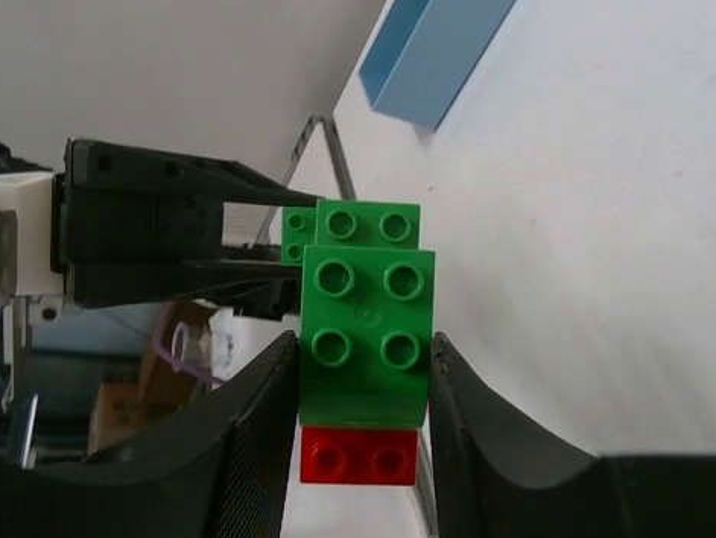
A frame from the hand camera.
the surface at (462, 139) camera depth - 0.549 m
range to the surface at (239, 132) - 0.945 m
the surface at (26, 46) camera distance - 0.798 m
